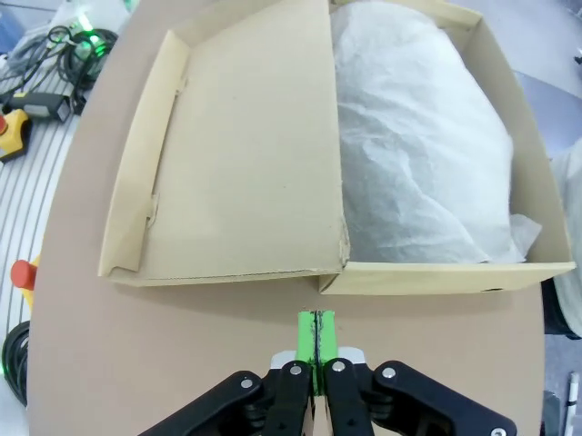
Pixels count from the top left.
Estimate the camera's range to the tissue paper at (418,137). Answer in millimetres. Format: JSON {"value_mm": 262}
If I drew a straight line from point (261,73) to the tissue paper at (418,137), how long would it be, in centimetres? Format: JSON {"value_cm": 15.7}
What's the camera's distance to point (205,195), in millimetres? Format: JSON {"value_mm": 278}
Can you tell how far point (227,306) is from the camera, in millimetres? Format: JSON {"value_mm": 299}
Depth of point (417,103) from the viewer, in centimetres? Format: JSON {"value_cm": 27.3}
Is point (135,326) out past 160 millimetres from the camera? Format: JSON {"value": true}
